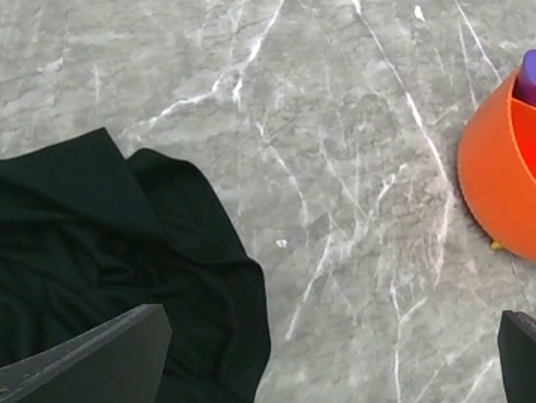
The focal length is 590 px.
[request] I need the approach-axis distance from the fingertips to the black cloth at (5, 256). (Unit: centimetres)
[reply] 11.7
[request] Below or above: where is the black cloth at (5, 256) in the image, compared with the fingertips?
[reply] above
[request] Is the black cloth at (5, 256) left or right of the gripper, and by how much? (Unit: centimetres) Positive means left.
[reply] 18.7
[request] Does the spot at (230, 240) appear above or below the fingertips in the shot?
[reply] above
